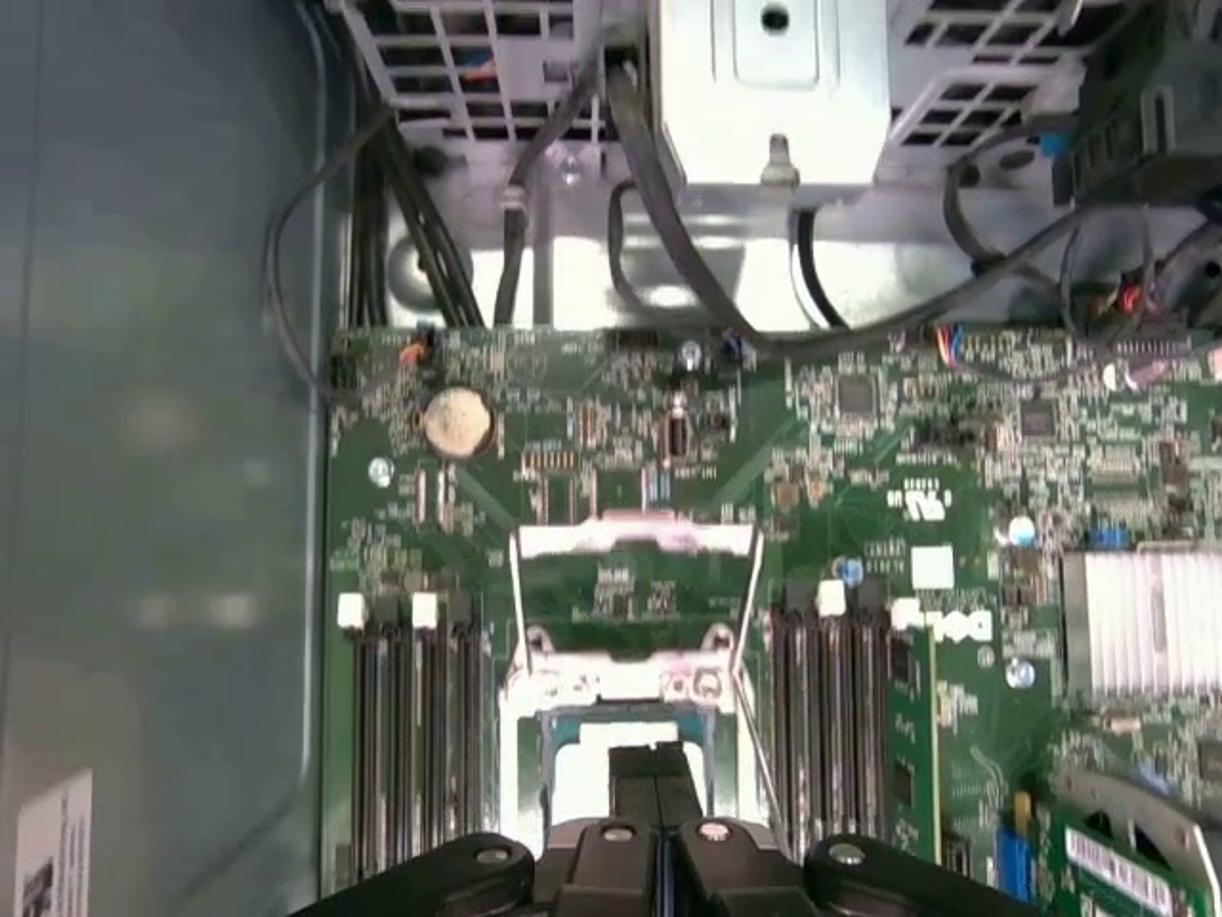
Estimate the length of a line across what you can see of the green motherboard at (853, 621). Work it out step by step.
Real span ≈ 25.8 cm
Endpoints: (329, 620), (1209, 623)
Span in pixels = √((1209 − 329)² + (623 − 620)²) = 880 px
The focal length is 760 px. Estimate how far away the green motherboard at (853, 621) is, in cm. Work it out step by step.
Distance from the camera = focal length × real span / span in pixels = 760 × 25.8 / 880 = 22.3 cm
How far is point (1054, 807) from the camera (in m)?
0.21
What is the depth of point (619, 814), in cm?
12.4
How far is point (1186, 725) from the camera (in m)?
0.23
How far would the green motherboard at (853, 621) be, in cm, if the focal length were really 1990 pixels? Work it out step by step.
Distance from the camera = focal length × real span / span in pixels = 1990 × 25.8 / 880 = 58.3 cm
